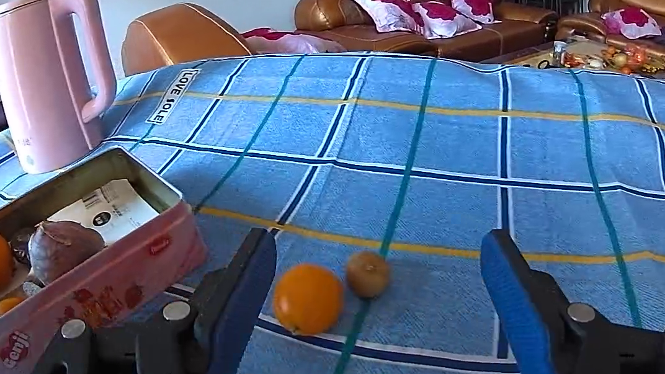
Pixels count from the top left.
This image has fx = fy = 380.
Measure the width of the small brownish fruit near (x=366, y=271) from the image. 1.0 inches
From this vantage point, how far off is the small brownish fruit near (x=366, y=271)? 7.8 inches
